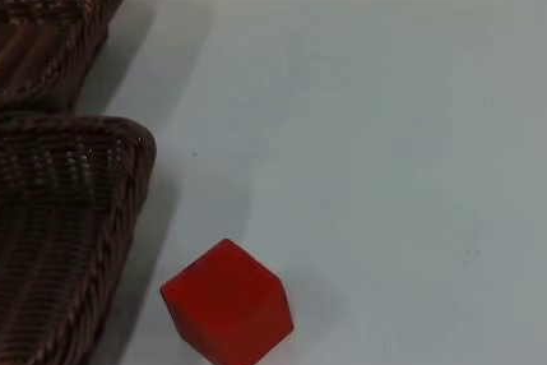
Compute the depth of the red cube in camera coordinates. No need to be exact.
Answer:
Roughly 16 inches.
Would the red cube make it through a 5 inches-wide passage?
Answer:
Yes.
